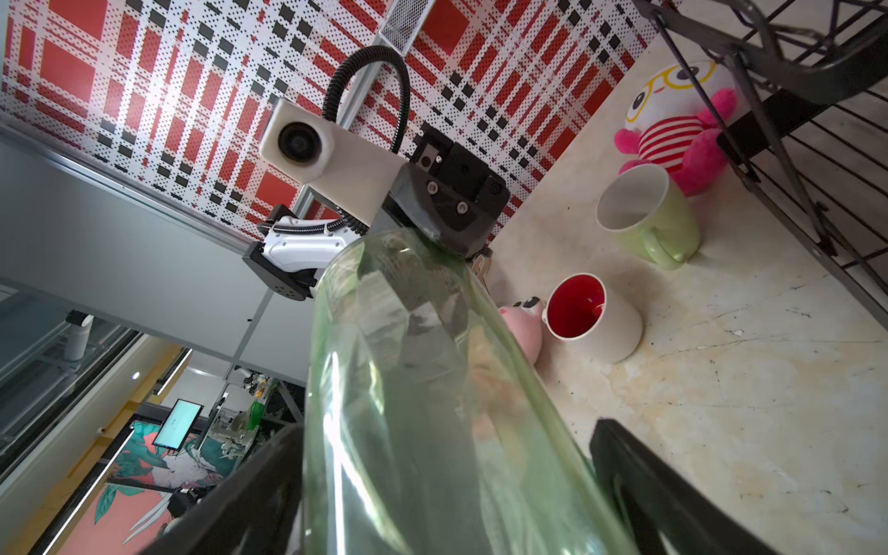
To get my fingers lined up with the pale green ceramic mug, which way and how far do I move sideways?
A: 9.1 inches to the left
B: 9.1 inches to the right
B
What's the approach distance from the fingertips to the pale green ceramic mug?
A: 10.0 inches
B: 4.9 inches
A
